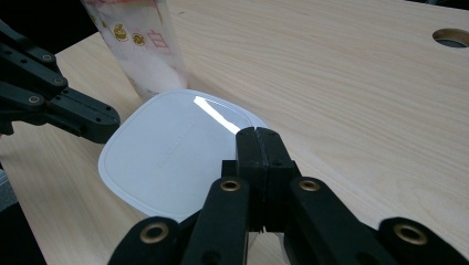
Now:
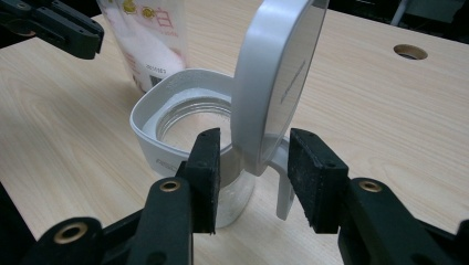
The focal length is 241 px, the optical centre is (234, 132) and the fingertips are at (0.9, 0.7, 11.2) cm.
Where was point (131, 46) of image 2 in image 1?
[130, 71]
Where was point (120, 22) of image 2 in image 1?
[115, 47]
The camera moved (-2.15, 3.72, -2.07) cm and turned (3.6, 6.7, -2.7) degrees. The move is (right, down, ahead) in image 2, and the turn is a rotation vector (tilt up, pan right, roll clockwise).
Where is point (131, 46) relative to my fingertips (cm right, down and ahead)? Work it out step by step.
In image 1: (130, 71)
Lens distortion: small
Corrected for the turn = (130, 71) rotated by (-3.6, -6.7, 2.7) degrees = (99, 78)
Shift in x = 99 - 131 = -32 px
Pixels from centre = 99 - 234 = -135 px
Depth = (focal length · move right - pixels from centre · move ahead) / shift = (241 · (-2.15) - (-135) · (-2.07)) / (-32) = (-518.15 - 279.45) / (-32) = -797.6 / (-32) = 24.9 cm
Right of the camera = (x - centre x) · depth / focal length = (131 - 234) · 24.9 / 241 = -10.6 cm
Down from the camera = (y - centre y) · depth / focal length = (46 - 132) · 24.9 / 241 = -8.9 cm
From the fingertips = (right, down, depth) - fingertips = (-10.6, -8.9, 24.9) - (0.9, 0.7, 11.2) = (-11.5, -9.6, 13.7) cm
Between the fingers? no
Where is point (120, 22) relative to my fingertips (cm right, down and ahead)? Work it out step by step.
In image 1: (115, 47)
Lens distortion: small
Corrected for the turn = (115, 47) rotated by (-3.6, -6.7, 2.7) degrees = (85, 52)
Shift in x = 85 - 120 = -35 px
Pixels from centre = 85 - 234 = -149 px
Depth = (focal length · move right - pixels from centre · move ahead) / shift = (241 · (-2.15) - (-149) · (-2.07)) / (-35) = (-518.15 - 308.43) / (-35) = -826.58 / (-35) = 23.6 cm
Right of the camera ≈ -11.3 cm
Down from the camera ≈ -10.9 cm
From the fingertips = (right, down, depth) - fingertips = (-11.3, -10.9, 23.6) - (0.9, 0.7, 11.2) = (-12.2, -11.6, 12.4) cm
Between the fingers? no
